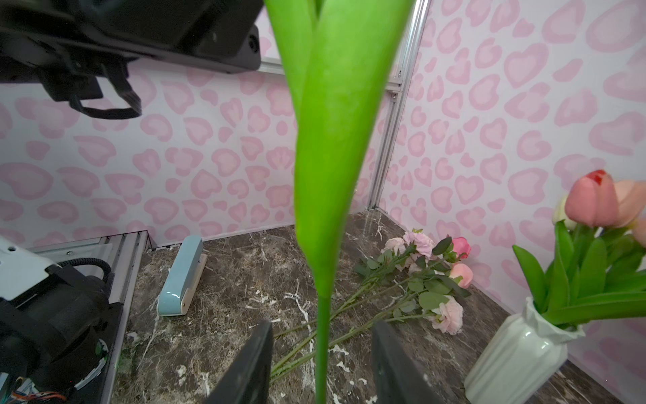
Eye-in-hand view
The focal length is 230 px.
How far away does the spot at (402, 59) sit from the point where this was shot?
674 mm.
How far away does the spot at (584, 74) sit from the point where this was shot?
400 mm.
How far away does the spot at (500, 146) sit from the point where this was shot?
518 mm.
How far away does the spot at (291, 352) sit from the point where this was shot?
363 mm.
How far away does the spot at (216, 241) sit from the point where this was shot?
576 mm.
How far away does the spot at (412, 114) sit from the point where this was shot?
709 mm.
